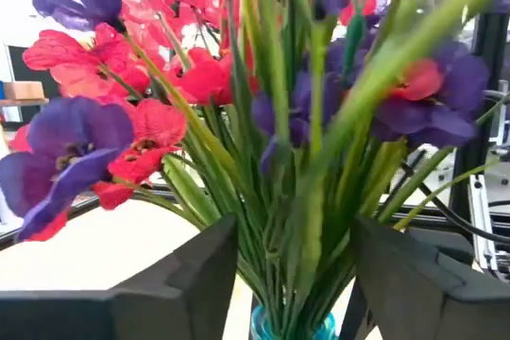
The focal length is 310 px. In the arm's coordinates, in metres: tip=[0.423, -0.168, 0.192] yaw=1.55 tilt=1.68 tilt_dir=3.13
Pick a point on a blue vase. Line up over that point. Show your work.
Blue vase: at (260, 324)
Where the gripper would land: below the picture
Error right in the picture ≈ -0.012 m
Error up in the picture ≈ 0.043 m
Picture right, in the arm's axes = (cos(yaw), sin(yaw)) = (cos(1.55), sin(1.55)) = (0.021, 1.000)
Picture up, in the arm's axes = (-sin(yaw), cos(yaw)) = (-1.000, 0.021)
Move = error right × picture right + error up × picture up = -0.012 × (0.021, 1.000) + 0.043 × (-1.000, 0.021) = (-0.043, -0.011) m
New position = tip + move = (0.423, -0.168) + (-0.043, -0.011) = (0.380, -0.179) m
Length of the move = √((-0.043)² + (-0.011)²) = 0.044 m
Lined up before moving (within 0.02 m)? 0.044 ≥ 0.02, so no
